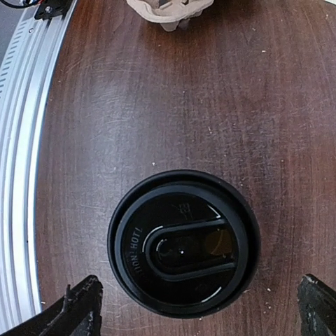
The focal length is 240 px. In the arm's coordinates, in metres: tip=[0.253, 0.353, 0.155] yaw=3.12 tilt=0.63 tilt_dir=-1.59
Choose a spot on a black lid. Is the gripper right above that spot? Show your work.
Black lid: pixel (183, 245)
Spot straight below the gripper: (200, 279)
Error right in the image ≈ -0.009 m
Error up in the image ≈ 0.019 m
Image right, in the arm's axes = (cos(yaw), sin(yaw)) = (cos(3.12), sin(3.12)) = (-1.000, 0.022)
Image up, in the arm's axes = (-sin(yaw), cos(yaw)) = (-0.022, -1.000)
Move = error right × image right + error up × image up = -0.009 × (-1.000, 0.022) + 0.019 × (-0.022, -1.000) = (0.009, -0.019) m
Target = tip + move = (0.253, 0.353) + (0.009, -0.019) = (0.262, 0.334) m
Distance to move = √(0.009² + (-0.019)²) = 0.021 m
Lined up (within 0.02 m)? 0.021 ≥ 0.02, so no
